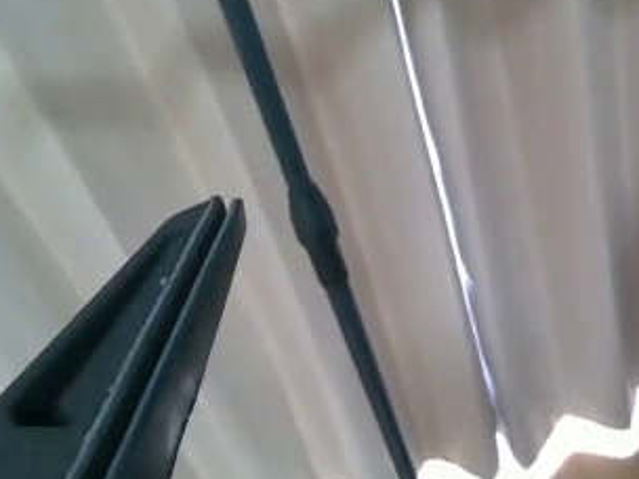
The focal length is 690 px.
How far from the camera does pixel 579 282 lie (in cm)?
94.9

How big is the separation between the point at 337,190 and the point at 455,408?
0.451 metres

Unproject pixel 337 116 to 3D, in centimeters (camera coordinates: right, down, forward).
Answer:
(2.3, -14.3, 80.6)

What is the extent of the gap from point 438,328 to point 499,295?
0.341 feet

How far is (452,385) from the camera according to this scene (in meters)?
1.059

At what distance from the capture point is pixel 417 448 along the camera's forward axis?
1.164 meters

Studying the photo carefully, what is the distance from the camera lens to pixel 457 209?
2.816 feet

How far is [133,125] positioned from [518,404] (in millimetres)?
726

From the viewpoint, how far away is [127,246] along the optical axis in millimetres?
839

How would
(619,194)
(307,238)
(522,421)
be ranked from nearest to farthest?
(307,238) < (619,194) < (522,421)

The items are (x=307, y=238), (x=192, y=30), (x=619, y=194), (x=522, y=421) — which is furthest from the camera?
(x=522, y=421)

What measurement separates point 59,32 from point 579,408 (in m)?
0.950

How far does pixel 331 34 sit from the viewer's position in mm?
743

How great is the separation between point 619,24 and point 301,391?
2.163ft

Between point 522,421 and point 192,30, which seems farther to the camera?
point 522,421

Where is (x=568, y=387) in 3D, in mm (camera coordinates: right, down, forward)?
(418, 250, 1105)

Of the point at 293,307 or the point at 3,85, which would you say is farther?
the point at 293,307

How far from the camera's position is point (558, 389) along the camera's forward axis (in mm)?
1108

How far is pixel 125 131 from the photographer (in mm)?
783

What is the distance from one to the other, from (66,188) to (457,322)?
53.1 centimetres

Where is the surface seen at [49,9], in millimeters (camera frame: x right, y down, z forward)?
(-250, -219, 703)

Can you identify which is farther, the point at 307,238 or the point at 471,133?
the point at 471,133

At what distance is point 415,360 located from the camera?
1.033 meters
